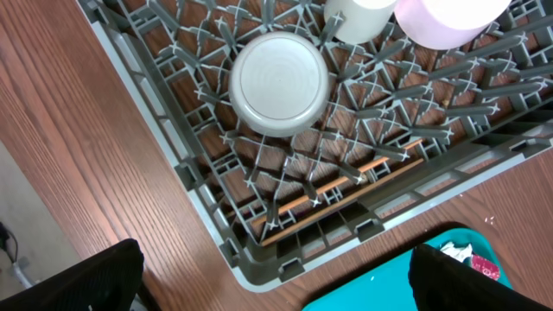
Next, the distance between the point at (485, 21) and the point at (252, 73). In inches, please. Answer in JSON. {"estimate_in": 9.5}
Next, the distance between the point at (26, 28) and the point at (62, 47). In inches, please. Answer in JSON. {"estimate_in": 2.0}
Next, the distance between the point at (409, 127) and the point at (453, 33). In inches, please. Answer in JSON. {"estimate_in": 4.7}
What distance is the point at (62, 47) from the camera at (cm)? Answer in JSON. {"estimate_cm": 37.0}
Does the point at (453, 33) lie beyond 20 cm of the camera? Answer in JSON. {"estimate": true}
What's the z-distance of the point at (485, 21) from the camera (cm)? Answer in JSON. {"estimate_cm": 28.1}
